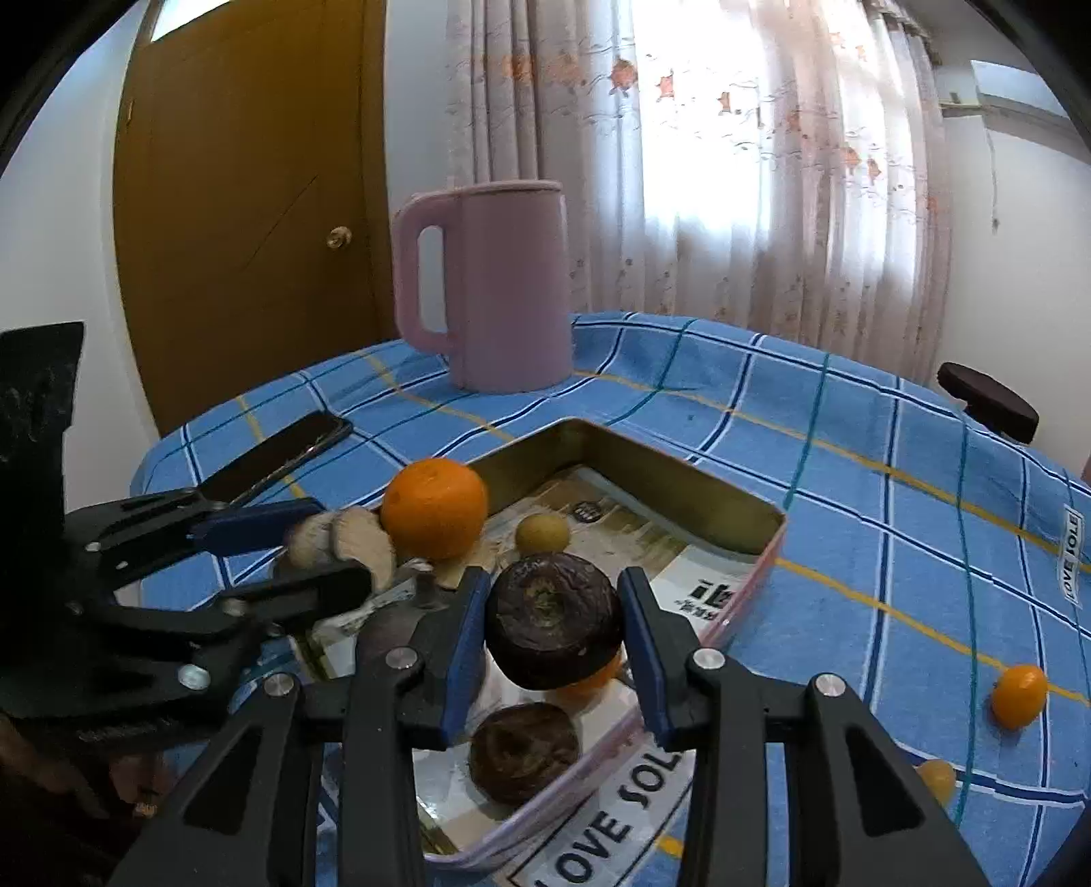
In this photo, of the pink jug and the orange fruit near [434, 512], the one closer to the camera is the orange fruit.
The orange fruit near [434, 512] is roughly 0.046 m across.
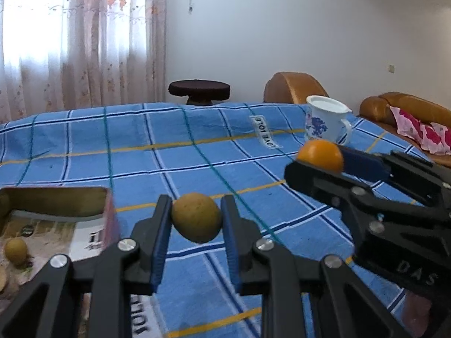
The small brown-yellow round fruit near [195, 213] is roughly 0.023 m across.
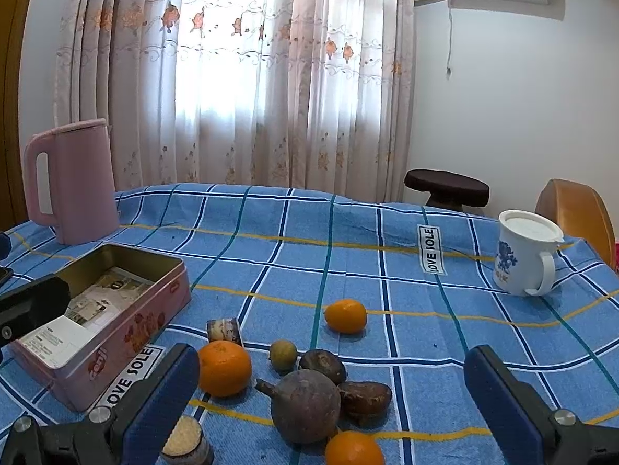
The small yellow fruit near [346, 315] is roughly 0.041 m across.
